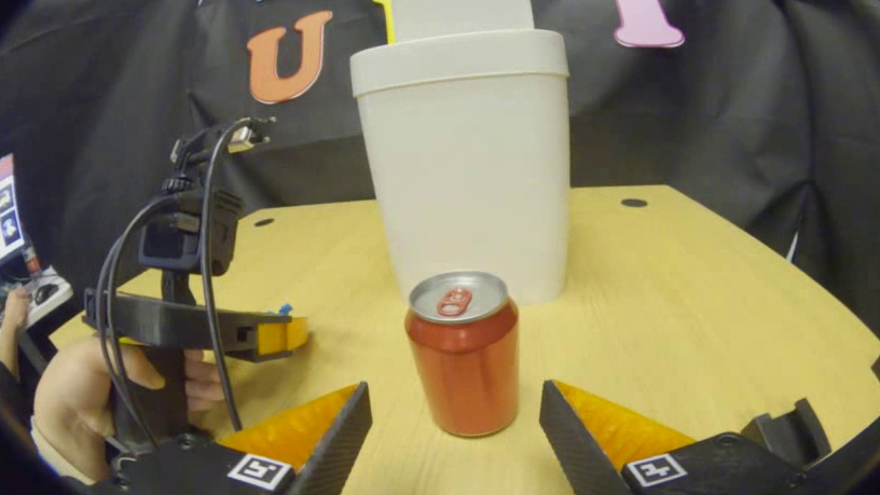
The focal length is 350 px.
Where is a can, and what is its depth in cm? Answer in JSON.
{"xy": [464, 352], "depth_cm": 16.8}
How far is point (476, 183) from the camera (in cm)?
30.5
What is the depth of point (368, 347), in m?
0.307
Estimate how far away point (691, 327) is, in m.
0.262
